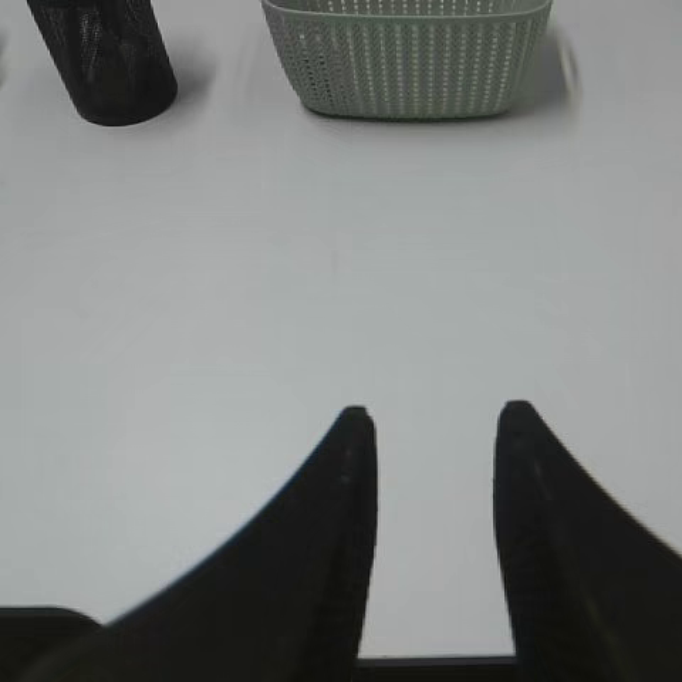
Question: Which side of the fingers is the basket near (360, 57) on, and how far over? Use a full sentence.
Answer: To line the gripper up with the basket near (360, 57), it needs to move 1.7 inches to the left.

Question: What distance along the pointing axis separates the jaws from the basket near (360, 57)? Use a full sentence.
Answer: Projected onto the approach axis, the distance from the fingertips to the basket near (360, 57) comes to 15.3 inches.

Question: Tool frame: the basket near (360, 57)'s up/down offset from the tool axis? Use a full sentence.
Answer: The up/down move of the end effector in its own frame that lines it up with the basket near (360, 57) is 1.5 inches up.

